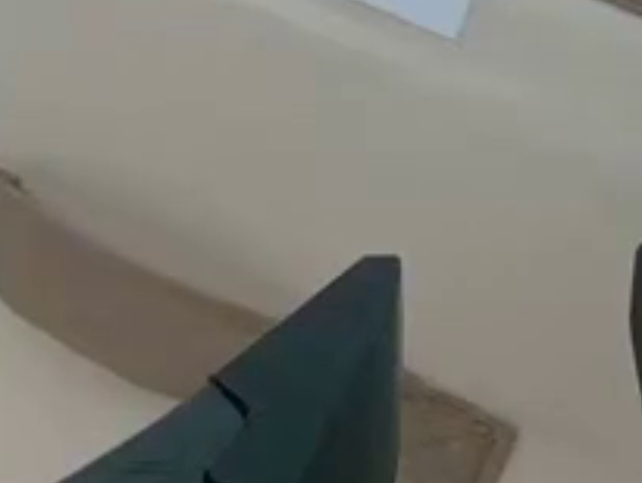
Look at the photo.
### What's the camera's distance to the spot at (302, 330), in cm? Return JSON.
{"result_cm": 8}

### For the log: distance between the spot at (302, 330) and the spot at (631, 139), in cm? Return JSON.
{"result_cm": 11}

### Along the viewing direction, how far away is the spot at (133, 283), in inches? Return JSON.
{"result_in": 9}

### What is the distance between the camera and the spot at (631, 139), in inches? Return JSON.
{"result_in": 7}

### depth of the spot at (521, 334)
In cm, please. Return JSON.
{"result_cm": 20}

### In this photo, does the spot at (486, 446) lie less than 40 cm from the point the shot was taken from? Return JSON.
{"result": true}

